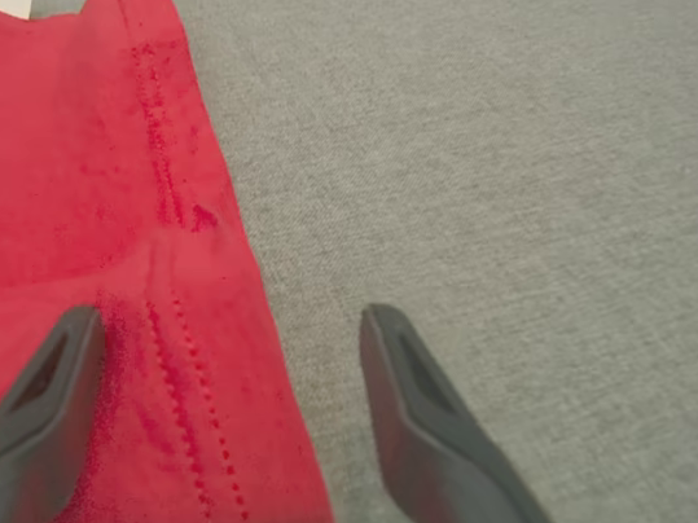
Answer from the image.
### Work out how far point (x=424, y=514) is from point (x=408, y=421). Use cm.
1.1

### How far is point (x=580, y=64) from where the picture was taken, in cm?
22.8

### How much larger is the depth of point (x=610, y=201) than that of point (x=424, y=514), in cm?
9.3

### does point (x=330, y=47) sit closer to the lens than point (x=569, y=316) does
no

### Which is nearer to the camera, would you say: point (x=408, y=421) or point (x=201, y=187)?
point (x=408, y=421)

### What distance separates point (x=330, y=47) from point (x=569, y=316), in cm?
12.9

